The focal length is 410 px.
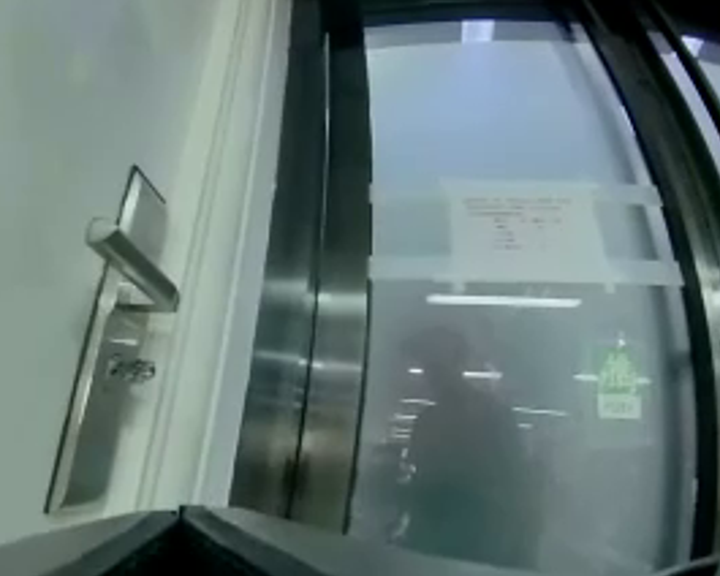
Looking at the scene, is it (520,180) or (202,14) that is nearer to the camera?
(202,14)

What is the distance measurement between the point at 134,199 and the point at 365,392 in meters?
0.562

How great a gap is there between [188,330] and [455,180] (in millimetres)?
728

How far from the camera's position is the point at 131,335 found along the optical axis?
334 mm

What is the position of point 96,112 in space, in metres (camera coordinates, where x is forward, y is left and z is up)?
(0.289, 0.212, 0.160)

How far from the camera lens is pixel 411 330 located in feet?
2.711

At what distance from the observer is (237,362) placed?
23.32 inches

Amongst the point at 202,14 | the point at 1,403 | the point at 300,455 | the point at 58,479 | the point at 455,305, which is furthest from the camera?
the point at 455,305

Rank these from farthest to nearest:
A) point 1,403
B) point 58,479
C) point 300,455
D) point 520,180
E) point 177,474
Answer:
point 520,180 > point 300,455 > point 177,474 > point 58,479 > point 1,403

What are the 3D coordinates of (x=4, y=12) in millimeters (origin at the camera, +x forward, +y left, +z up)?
(177, 215, 201)

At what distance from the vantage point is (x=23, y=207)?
21.0cm

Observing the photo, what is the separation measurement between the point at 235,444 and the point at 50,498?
373 mm

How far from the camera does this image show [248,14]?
628mm

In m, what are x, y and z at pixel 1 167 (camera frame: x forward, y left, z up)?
(0.188, 0.219, 0.086)

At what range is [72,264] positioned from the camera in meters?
0.264

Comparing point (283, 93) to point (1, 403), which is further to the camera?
point (283, 93)

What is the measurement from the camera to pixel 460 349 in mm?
811

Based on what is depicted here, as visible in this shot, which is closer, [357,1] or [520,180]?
[520,180]

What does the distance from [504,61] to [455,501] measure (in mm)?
1059

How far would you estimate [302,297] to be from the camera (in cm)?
80.2

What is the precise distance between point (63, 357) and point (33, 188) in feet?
0.442

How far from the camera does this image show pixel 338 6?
4.040ft

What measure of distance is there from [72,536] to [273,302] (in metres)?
0.681
